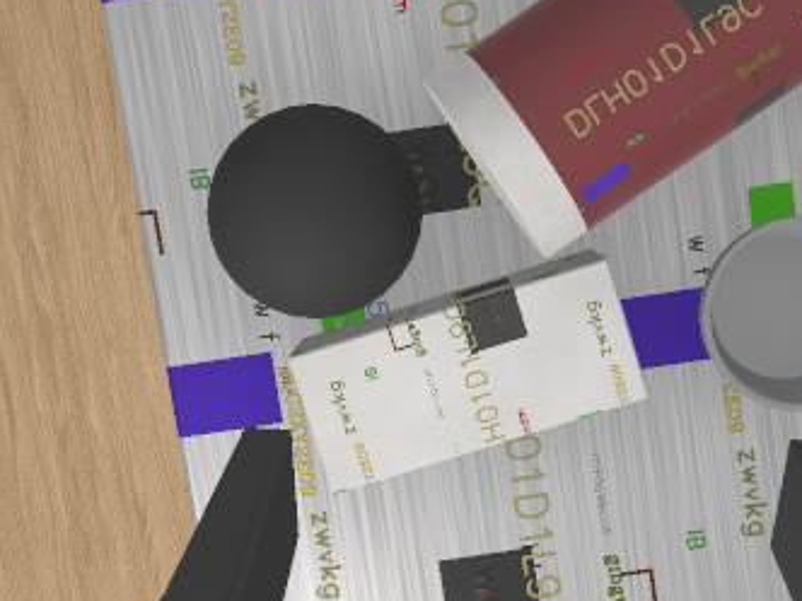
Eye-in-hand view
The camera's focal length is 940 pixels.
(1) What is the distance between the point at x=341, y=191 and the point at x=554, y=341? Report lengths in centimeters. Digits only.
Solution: 8.5
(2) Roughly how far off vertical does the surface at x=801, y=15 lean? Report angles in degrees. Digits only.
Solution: 65
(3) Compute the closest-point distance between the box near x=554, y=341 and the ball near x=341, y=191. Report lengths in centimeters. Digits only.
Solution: 0.8
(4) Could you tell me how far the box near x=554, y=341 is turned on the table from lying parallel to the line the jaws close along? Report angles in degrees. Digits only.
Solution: 18
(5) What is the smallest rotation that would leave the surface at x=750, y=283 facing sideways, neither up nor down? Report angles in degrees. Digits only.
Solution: 90
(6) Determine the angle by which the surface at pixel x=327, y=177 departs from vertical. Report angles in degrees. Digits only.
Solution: 66
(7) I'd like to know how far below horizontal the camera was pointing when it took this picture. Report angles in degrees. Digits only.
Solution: 81
